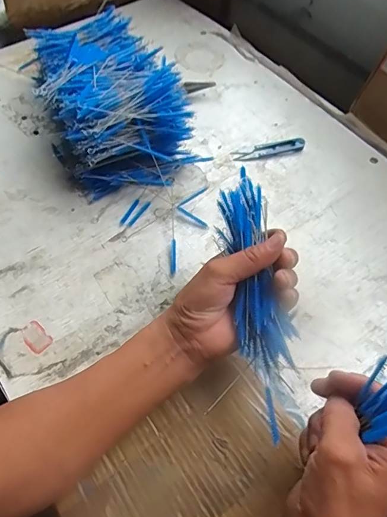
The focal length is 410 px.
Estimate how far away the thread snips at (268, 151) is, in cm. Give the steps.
Edge pixels: (232, 158), (305, 143)
True size ≈ 10.4 cm
Apparent size = √((305 - 232)² + (158 - 143)²) = 75 px
Distance from the camera = focal length · true size / apparent size = 410 · 10.4 / 75 = 56.9 cm
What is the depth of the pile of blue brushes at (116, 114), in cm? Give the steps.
Edge pixels: (104, 9), (159, 186)
True size ≈ 26.0 cm
Apparent size = √((159 - 104)² + (186 - 9)²) = 185 px
Distance from the camera = focal length · true size / apparent size = 410 · 26.0 / 185 = 57.6 cm
